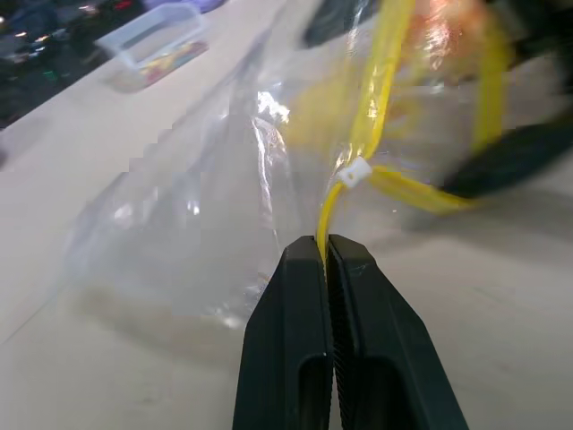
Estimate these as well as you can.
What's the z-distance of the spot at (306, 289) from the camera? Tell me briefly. Around 70 millimetres.
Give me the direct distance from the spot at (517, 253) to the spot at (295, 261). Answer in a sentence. I'd say 96 millimetres.
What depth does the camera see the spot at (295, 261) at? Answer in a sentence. The camera is 78 millimetres from the spot at (295, 261).
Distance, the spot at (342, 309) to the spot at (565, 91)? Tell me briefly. Around 115 millimetres, point to point.
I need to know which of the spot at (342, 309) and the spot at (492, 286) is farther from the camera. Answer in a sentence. The spot at (492, 286) is further.
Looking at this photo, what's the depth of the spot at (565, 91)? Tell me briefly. 118 millimetres or so.
